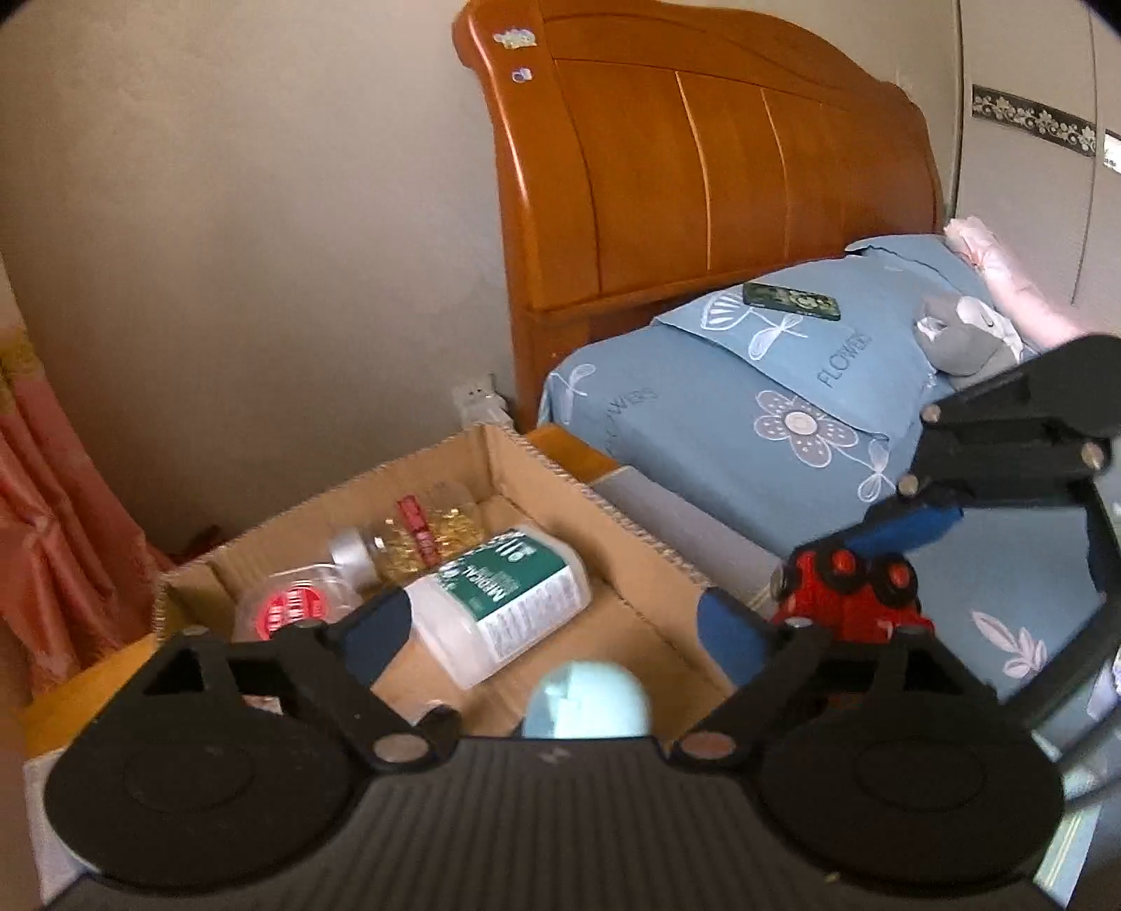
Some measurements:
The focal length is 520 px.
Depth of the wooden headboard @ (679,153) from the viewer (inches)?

From where the picture was taken, the wooden headboard @ (679,153) is about 29.3 inches away.

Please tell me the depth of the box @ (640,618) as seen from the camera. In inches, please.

Seen from the camera, the box @ (640,618) lies at a depth of 10.9 inches.

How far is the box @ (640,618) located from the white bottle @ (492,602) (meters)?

The direct distance between the box @ (640,618) and the white bottle @ (492,602) works out to 0.089 meters.

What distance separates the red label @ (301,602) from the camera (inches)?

The red label @ (301,602) appears at a camera distance of 9.8 inches.

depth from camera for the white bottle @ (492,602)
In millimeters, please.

The white bottle @ (492,602) is at a depth of 233 millimeters.

